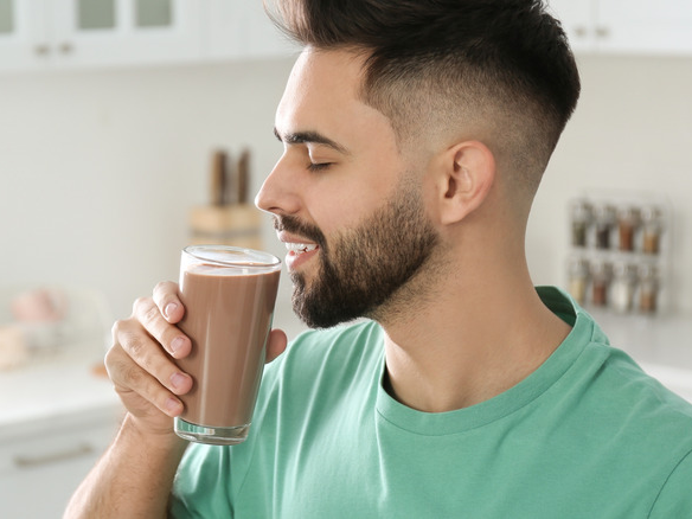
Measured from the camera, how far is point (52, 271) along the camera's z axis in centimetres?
331

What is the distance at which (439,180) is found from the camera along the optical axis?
4.40 feet

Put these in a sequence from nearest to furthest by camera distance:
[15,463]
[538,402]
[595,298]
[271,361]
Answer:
[538,402]
[271,361]
[15,463]
[595,298]

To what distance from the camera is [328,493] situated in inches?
54.0

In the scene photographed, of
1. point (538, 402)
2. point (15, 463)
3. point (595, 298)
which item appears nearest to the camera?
point (538, 402)

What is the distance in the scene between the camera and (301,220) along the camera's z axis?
1335 mm

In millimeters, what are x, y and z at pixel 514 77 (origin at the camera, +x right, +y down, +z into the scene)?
(184, -198, 1361)

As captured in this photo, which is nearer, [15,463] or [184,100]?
[15,463]

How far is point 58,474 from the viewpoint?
278 cm

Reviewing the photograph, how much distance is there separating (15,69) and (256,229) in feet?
3.02

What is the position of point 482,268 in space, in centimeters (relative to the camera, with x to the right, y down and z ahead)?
(15, 1, 137)

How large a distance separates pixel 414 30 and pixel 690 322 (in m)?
2.10

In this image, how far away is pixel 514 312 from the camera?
136 cm

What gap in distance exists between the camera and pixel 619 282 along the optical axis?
3.27 meters

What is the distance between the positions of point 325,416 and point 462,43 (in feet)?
1.50

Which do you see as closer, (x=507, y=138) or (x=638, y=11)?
(x=507, y=138)

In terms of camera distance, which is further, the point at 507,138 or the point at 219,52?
the point at 219,52

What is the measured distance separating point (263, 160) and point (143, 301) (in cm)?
232

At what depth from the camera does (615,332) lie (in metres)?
3.13

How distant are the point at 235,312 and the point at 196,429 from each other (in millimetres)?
141

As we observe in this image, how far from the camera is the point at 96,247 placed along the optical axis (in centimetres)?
339

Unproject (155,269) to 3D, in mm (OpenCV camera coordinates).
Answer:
(-536, 28, 3527)

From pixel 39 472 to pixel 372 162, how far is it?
1.68 m
